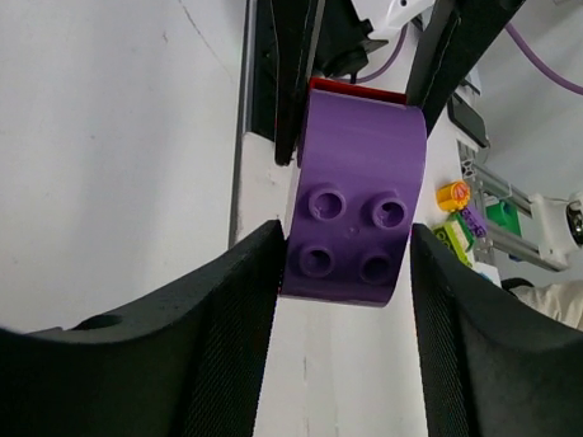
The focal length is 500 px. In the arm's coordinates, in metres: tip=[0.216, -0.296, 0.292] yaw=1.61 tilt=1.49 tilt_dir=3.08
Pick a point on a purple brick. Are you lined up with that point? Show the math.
Purple brick: pixel (355, 163)
Where the gripper would land if lowered straight down: (14, 354)
Gap right in the image ≈ -0.023 m, ignoring height (the point only appears right of the landing spot because of the viewpoint)
Gap up in the image ≈ 0.003 m
Image right, in the arm's axes = (cos(yaw), sin(yaw)) = (cos(1.61), sin(1.61)) = (-0.039, 0.999)
Image up, in the arm's axes = (-sin(yaw), cos(yaw)) = (-0.999, -0.039)
Move = gap right × image right + gap up × image up = -0.023 × (-0.039, 0.999) + 0.003 × (-0.999, -0.039) = (-0.002, -0.023) m
Goal = tip + move = (0.216, -0.296) + (-0.002, -0.023) = (0.214, -0.319) m
Length of the move = √((-0.002)² + (-0.023)²) = 0.023 m
Lined up (within 0.02 m)? 0.023 ≥ 0.02, so no
